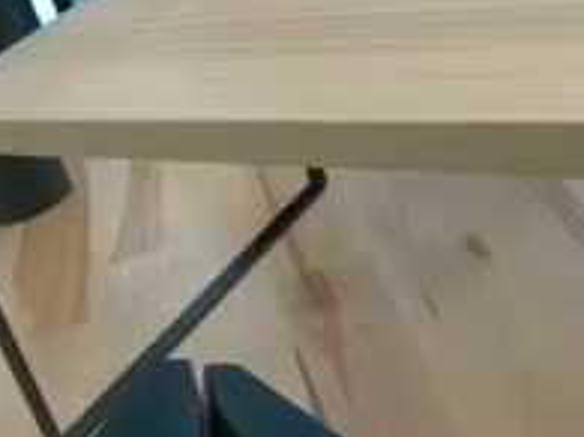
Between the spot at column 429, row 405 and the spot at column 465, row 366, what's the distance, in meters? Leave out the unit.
0.024
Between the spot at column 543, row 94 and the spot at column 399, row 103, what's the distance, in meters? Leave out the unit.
0.028
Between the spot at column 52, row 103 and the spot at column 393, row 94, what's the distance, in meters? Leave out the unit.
0.106
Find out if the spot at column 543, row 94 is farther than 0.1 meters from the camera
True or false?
true
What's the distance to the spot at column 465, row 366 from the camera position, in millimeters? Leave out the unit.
364
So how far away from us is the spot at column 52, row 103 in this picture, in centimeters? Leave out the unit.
27.1
